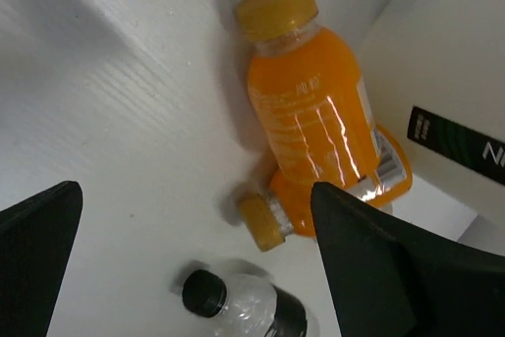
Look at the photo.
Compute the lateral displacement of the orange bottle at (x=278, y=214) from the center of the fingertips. Estimate: 5.4 centimeters to the right.
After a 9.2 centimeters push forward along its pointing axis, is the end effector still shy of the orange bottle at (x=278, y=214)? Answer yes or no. no
